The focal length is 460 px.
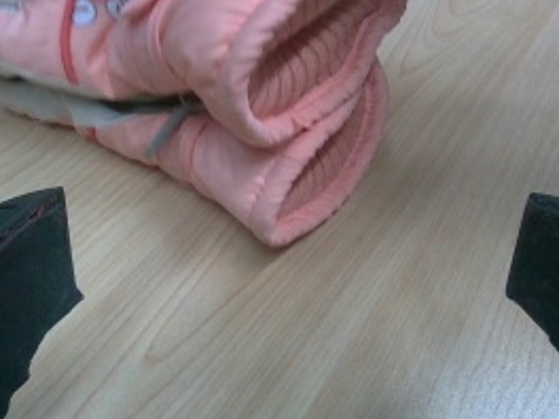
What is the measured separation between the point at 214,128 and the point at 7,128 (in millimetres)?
124

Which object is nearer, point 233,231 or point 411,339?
point 411,339

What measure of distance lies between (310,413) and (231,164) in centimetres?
8.1

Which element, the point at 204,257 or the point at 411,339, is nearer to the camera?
the point at 411,339

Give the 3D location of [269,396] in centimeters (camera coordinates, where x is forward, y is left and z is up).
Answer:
(13.4, 0.3, -5.4)

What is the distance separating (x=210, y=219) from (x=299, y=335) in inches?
2.29

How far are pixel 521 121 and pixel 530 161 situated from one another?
0.03 m

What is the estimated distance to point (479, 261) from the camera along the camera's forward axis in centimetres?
16.6

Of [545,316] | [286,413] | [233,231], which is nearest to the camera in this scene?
[545,316]

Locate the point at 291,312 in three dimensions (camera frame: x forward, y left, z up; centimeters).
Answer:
(15.2, -0.3, -3.3)

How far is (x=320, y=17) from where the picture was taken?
0.14 metres

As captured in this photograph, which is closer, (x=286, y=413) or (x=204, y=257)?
(x=286, y=413)

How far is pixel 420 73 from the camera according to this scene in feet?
0.80

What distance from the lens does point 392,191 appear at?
0.617 feet

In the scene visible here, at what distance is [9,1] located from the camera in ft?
0.58

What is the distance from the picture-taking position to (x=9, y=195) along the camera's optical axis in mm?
186

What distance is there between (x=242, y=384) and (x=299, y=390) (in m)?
0.02

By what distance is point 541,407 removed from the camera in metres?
0.13

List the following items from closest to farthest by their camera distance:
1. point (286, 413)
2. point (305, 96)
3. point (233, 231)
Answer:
point (286, 413)
point (305, 96)
point (233, 231)

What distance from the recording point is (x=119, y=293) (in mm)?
156

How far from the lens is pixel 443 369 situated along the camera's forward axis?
0.14 m

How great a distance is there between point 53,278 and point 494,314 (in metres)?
0.13

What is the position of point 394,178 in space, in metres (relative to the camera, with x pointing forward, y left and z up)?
(0.192, -0.047, 0.013)
